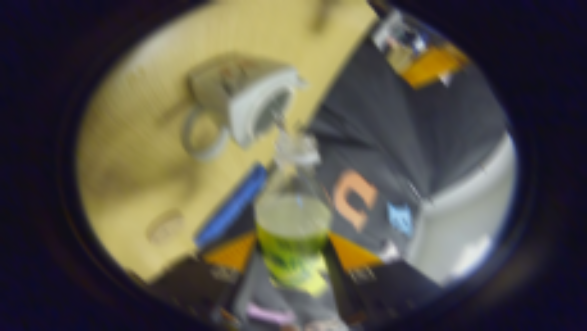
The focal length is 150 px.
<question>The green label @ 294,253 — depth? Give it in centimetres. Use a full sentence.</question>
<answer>The green label @ 294,253 has a depth from the camera of 10.1 centimetres.</answer>
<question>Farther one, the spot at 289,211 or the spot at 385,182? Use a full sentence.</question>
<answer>For the spot at 289,211 versus the spot at 385,182, the deeper object is the spot at 385,182.</answer>
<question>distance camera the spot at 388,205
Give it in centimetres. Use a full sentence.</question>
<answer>From where the picture was taken, the spot at 388,205 is about 72.4 centimetres away.</answer>
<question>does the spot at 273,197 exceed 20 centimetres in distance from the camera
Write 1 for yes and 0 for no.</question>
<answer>0</answer>
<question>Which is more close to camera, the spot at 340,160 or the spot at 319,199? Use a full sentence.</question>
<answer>In the depth comparison of the spot at 340,160 and the spot at 319,199, the closer one is the spot at 319,199.</answer>
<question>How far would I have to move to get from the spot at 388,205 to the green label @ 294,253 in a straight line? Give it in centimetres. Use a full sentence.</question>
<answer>As the crow flies, the spot at 388,205 to the green label @ 294,253 is 83.5 centimetres.</answer>
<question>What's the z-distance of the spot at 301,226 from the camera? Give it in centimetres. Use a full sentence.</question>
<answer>The spot at 301,226 appears at a camera distance of 9.3 centimetres.</answer>
